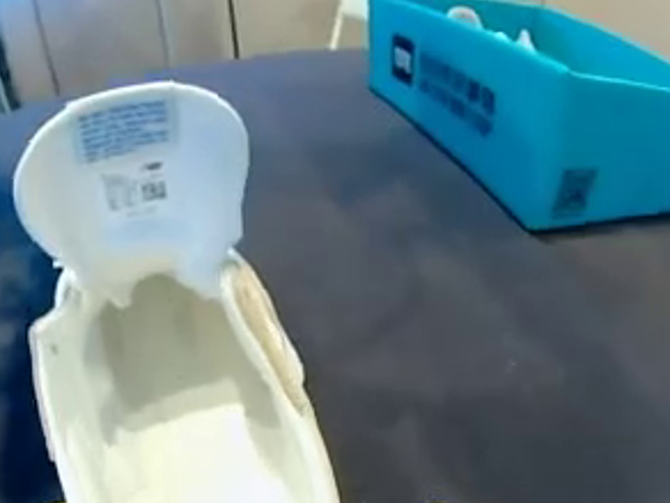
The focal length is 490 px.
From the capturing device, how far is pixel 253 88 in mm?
653

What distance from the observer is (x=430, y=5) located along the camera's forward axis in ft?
1.998

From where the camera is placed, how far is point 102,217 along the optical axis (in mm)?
155

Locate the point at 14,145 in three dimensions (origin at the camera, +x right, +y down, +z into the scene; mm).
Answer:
(-431, -168, 557)

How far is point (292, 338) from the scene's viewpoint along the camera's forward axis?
0.288 m

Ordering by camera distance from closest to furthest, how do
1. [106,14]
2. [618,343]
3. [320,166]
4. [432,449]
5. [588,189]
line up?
[432,449] < [618,343] < [588,189] < [320,166] < [106,14]

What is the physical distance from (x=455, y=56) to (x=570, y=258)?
215mm

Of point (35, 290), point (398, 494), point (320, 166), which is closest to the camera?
point (398, 494)

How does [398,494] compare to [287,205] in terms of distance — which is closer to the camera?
[398,494]

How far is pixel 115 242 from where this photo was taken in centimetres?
16.4

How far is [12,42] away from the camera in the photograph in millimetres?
1564

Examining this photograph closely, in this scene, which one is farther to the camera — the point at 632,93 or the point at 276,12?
the point at 276,12

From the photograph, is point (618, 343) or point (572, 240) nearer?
point (618, 343)

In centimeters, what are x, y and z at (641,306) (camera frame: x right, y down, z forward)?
(24.5, 3.0, 32.7)

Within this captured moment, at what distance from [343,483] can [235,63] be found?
2.391 ft

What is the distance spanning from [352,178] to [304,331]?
0.196m

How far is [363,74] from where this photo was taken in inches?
27.76

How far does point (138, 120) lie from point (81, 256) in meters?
0.054

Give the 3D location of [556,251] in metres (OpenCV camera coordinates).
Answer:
(0.183, -0.007, 0.371)

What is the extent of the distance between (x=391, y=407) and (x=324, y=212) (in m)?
0.190

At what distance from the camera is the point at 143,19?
5.484 feet

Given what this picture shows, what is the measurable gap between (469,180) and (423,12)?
18.8cm

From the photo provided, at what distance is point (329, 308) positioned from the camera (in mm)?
310
